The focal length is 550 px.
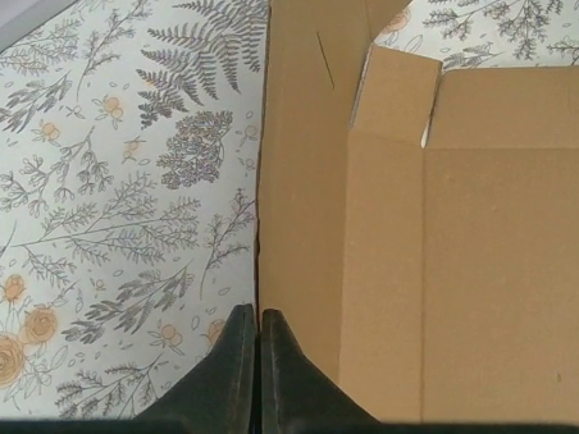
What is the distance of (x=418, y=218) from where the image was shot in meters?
0.384

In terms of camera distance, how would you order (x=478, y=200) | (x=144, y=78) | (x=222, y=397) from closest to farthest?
(x=222, y=397) → (x=478, y=200) → (x=144, y=78)

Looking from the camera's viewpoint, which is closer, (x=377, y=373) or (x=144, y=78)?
(x=377, y=373)

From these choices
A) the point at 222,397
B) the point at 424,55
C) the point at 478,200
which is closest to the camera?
the point at 222,397

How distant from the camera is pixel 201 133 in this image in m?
0.433

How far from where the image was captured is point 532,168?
1.265 feet

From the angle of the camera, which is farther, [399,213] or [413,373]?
[399,213]

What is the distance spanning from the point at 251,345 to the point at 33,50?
458mm

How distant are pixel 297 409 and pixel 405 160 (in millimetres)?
331

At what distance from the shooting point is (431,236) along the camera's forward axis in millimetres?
380

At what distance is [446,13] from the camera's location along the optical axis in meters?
0.430

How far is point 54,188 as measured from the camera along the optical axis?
44.0cm

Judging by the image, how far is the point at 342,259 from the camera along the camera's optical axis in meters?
0.378

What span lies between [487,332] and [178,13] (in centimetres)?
34.7

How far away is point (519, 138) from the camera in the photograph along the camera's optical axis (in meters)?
0.391

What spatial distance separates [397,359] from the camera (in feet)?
1.180

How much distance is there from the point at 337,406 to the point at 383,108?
34.5 cm

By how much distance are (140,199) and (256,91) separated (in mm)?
124

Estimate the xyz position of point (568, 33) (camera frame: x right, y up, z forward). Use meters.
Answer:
(0.201, 0.132, 0.411)

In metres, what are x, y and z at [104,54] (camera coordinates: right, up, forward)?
(-0.156, 0.137, 0.465)

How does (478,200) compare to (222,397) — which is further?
(478,200)

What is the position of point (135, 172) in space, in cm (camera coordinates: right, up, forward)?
(-12.2, 3.5, 43.3)

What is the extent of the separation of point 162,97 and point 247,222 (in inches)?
5.06
